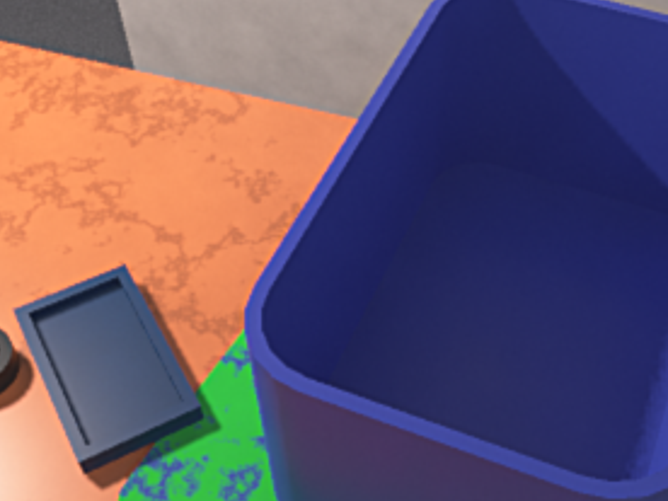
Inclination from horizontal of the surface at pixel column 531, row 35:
90°
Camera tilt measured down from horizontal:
50°
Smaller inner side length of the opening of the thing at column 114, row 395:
6 centimeters
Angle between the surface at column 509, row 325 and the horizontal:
0°
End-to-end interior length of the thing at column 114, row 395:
11 centimeters
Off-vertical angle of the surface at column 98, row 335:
90°
